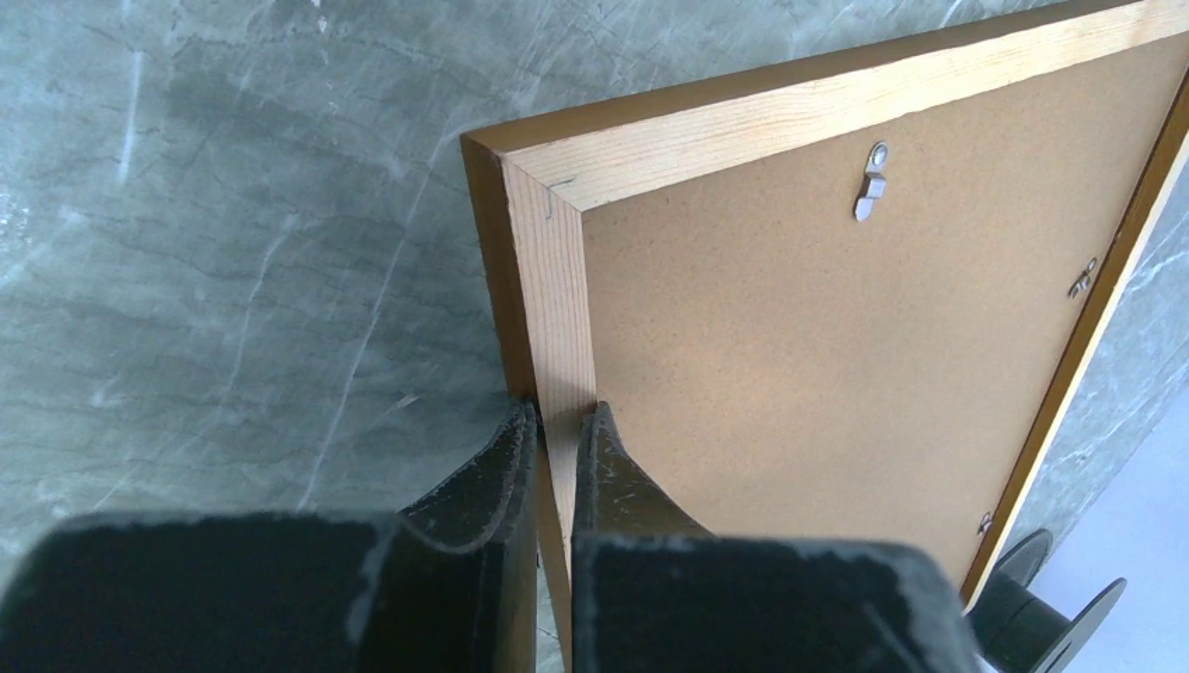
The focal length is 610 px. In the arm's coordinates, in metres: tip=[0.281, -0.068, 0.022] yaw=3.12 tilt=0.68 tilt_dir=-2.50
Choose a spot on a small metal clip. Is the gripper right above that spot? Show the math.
Small metal clip: pixel (872, 174)
Where the gripper would land: (538, 382)
Gap right in the image ≈ 0.103 m
Gap up in the image ≈ 0.046 m
Image right, in the arm's axes = (cos(yaw), sin(yaw)) = (cos(3.12), sin(3.12)) = (-1.000, 0.022)
Image up, in the arm's axes = (-sin(yaw), cos(yaw)) = (-0.022, -1.000)
Move = gap right * image right + gap up * image up = 0.103 * (-1.000, 0.022) + 0.046 * (-0.022, -1.000) = (-0.104, -0.044) m
New position = tip + move = (0.281, -0.068) + (-0.104, -0.044) = (0.177, -0.112) m
Distance to move = sqrt((-0.104)^2 + (-0.044)^2) = 0.113 m
Lined up (within 0.02 m)? 0.113 >= 0.02, so no
